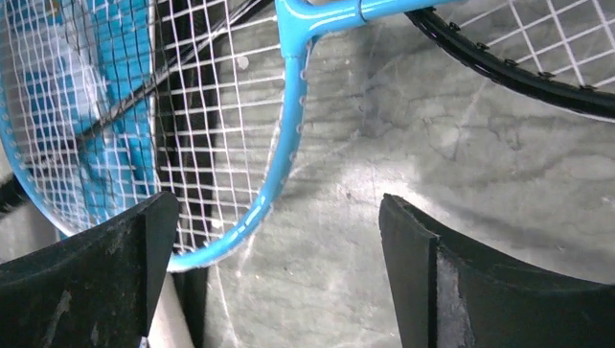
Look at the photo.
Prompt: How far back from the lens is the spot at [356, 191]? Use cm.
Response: Roughly 17.8 cm

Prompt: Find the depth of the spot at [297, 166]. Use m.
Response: Roughly 0.192 m

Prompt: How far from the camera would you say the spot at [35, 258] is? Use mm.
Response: Roughly 90 mm

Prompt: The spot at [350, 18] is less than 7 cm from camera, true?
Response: No

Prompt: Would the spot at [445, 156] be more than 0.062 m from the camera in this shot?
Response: Yes

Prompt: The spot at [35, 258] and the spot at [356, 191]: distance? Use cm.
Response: Roughly 12.0 cm

